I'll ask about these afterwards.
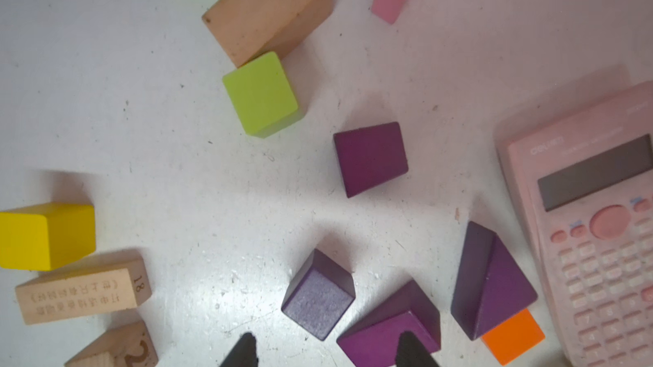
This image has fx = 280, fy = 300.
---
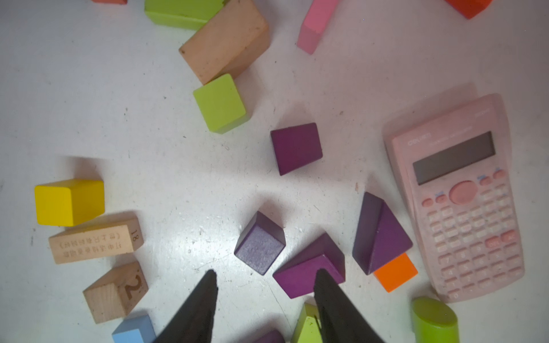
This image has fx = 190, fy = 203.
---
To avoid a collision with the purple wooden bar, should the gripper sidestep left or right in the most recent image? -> left
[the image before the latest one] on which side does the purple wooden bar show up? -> right
